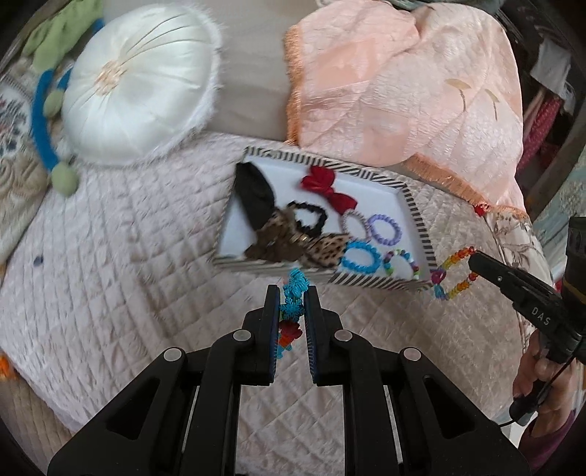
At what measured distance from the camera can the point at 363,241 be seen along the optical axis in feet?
1.116

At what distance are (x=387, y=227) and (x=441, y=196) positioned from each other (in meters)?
0.293

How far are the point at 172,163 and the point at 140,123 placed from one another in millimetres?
105

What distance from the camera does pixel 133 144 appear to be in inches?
12.06

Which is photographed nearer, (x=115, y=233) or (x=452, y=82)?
(x=115, y=233)

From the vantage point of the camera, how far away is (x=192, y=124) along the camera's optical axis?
34.4 cm

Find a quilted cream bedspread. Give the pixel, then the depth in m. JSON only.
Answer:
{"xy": [121, 256], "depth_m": 0.246}

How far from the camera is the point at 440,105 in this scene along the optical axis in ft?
1.178

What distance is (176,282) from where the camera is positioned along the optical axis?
0.251 meters

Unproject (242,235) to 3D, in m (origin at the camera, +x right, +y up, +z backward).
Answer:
(-0.065, 0.006, -0.306)

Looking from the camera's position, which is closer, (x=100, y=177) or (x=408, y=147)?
(x=100, y=177)

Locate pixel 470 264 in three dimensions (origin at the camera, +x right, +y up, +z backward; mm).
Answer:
(171, -23, -163)

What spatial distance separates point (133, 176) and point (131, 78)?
0.190 metres

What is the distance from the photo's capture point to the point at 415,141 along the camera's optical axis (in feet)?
1.358

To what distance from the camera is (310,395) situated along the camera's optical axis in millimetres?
203

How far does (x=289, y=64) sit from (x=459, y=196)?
59.8 cm

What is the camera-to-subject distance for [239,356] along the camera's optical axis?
67mm

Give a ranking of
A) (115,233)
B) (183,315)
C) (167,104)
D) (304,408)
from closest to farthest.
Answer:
(304,408) → (183,315) → (115,233) → (167,104)
